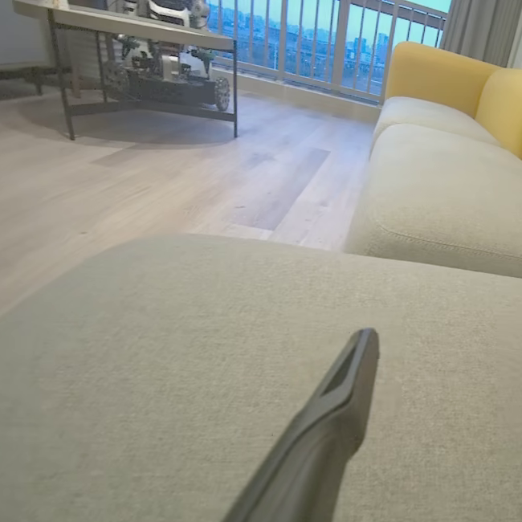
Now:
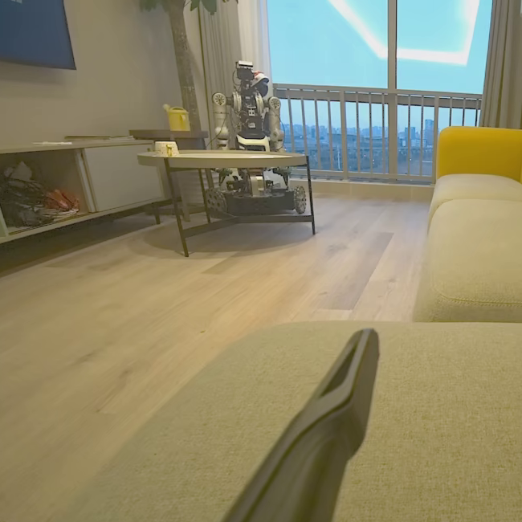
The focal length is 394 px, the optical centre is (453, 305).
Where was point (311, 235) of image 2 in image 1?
[232, 138]
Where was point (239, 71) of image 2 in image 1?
out of view
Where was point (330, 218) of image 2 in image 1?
[257, 122]
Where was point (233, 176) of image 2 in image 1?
[140, 51]
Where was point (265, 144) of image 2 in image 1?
[184, 17]
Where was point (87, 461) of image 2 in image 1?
out of view
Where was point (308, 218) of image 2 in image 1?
[230, 117]
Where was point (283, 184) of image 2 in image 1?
[202, 71]
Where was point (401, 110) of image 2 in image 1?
[354, 12]
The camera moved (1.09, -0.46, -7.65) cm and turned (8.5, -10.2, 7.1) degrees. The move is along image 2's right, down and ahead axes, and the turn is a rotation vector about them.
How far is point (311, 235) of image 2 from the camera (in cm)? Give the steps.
In image 1: (232, 138)
Lens distortion: small
Corrected for the turn = (232, 138) rotated by (-8.5, 10.2, -7.1) degrees = (311, 234)
Shift in y = 234 - 235 = -1 px, too small to triangulate
Depth by eye ≈ 242.2 cm
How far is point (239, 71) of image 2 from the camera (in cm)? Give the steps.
In image 1: out of view, so can't triangulate
Depth by eye ≈ 248.8 cm
